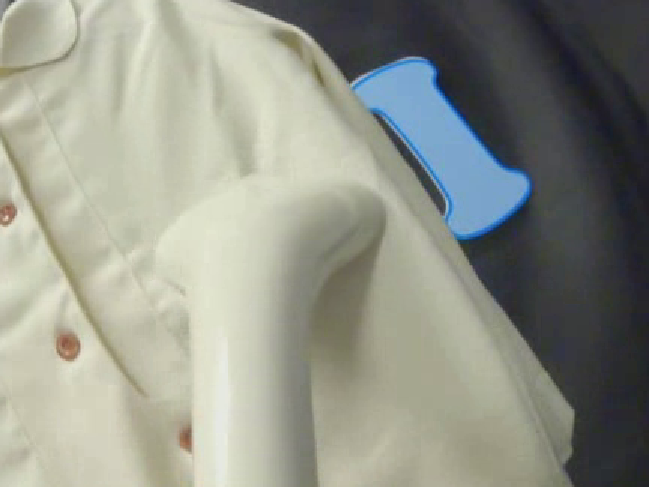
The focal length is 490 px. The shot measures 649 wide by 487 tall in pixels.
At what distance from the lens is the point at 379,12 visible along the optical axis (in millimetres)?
728

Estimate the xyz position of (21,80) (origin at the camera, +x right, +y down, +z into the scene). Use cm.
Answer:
(-19.9, -13.5, 27.3)

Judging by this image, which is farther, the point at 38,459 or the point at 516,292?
the point at 516,292

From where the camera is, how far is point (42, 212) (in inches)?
9.32

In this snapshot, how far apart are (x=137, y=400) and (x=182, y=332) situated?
0.140ft

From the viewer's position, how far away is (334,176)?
0.823 feet

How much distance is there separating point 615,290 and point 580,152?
0.226m

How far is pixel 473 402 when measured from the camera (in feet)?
0.675

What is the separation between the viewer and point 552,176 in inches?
25.06

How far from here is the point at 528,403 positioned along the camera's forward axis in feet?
0.672

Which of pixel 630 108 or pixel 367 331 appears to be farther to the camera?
pixel 630 108

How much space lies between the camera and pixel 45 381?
199 mm

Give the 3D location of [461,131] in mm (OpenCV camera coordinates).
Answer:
(196, -184, 665)

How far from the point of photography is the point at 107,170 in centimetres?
25.3

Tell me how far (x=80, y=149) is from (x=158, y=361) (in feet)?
0.490

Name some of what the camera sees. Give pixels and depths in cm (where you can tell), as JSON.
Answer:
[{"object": "garment steamer", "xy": [260, 397]}, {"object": "black cloth wall", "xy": [643, 111], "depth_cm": 66.8}]

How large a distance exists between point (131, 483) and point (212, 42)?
0.974ft

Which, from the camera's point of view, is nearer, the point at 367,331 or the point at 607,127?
the point at 367,331
